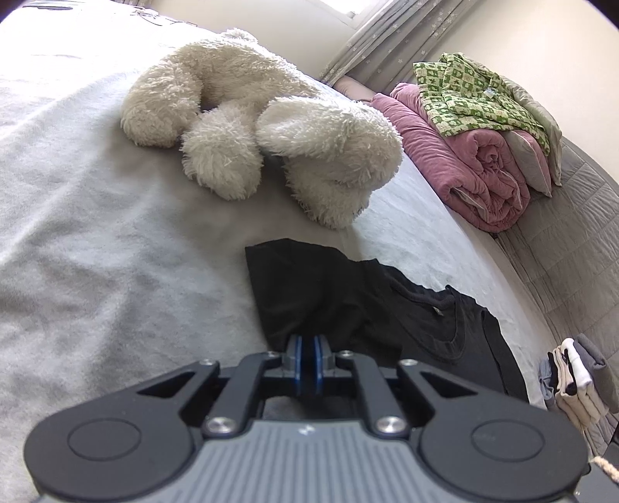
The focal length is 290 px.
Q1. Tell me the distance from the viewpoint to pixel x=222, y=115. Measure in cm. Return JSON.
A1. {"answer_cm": 19.5}

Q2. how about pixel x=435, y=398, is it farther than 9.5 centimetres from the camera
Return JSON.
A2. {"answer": false}

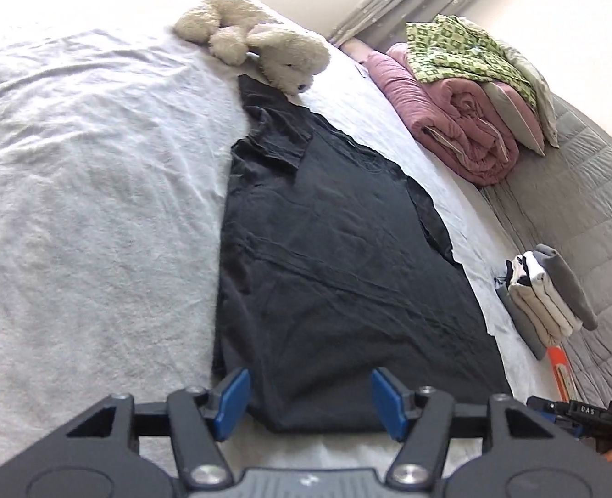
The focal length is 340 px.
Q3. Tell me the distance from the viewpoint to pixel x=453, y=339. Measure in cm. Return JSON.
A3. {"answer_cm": 37.5}

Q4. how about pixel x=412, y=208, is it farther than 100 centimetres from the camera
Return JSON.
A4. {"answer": false}

